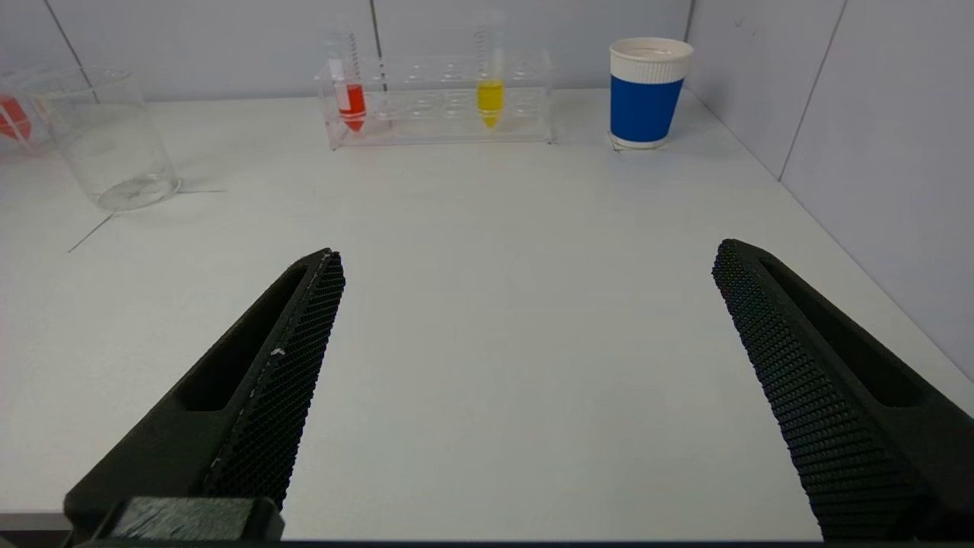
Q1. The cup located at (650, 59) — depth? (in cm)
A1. 43.9

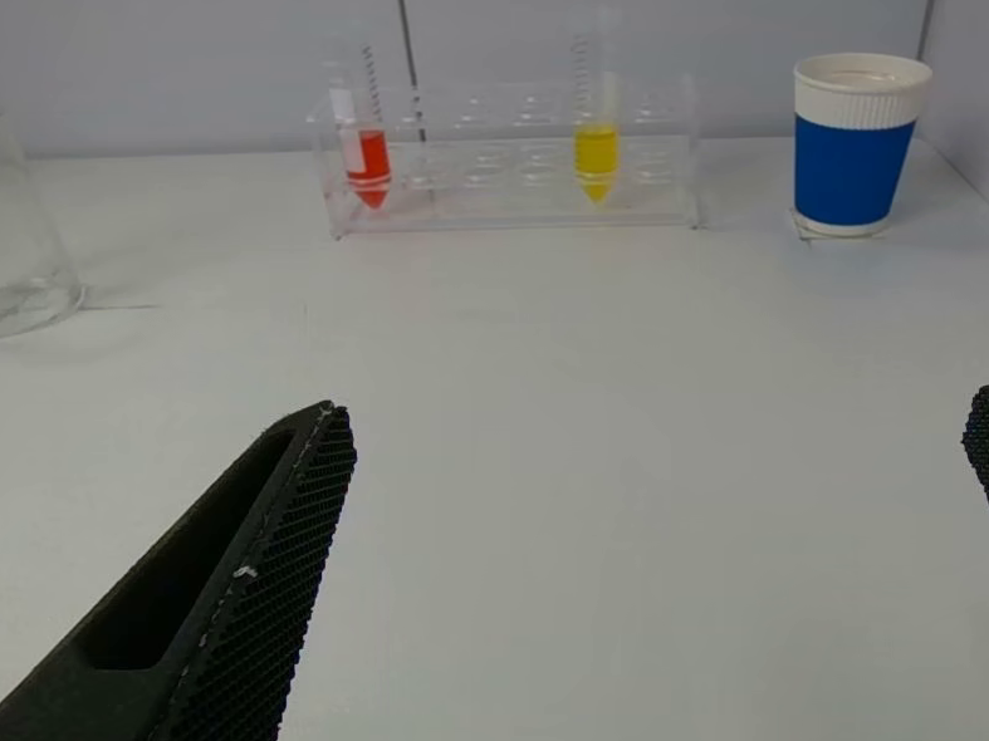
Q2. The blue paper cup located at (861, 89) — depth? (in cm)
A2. 43.9

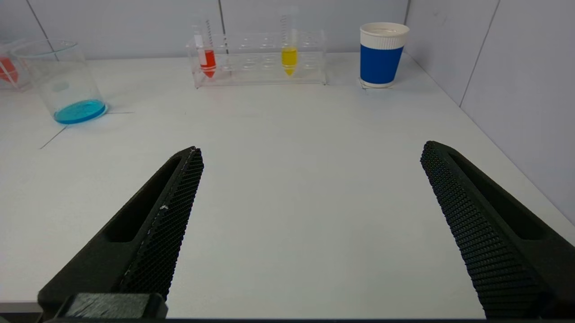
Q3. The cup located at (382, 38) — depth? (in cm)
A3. 44.3

